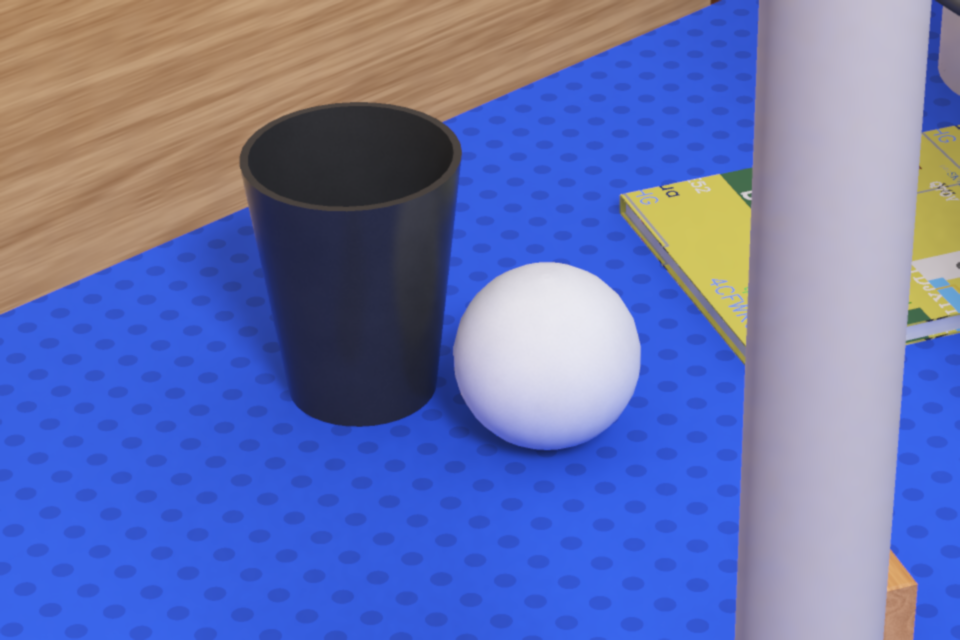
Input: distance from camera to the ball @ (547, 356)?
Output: 94.4cm, roughly.
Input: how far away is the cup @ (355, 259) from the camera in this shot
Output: 95.2cm from the camera.
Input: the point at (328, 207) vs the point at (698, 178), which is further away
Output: the point at (698, 178)
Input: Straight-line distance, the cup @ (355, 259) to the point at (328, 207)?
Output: The distance is about 2.3cm.
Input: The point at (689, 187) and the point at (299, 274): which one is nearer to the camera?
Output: That would be the point at (299, 274).
